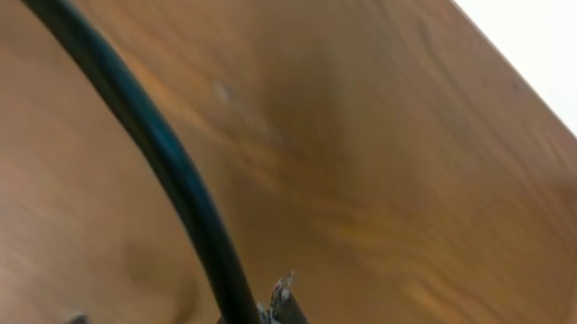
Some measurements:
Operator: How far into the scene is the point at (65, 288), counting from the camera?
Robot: Somewhere near 27.9cm.
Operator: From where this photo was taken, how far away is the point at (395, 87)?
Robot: Roughly 47.4cm from the viewpoint.
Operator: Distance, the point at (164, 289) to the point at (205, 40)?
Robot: Around 21.1cm, point to point.
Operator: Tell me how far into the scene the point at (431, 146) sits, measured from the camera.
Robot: Roughly 48.7cm.
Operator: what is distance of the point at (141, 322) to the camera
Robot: 30.1cm, roughly.
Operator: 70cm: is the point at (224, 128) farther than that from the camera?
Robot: no
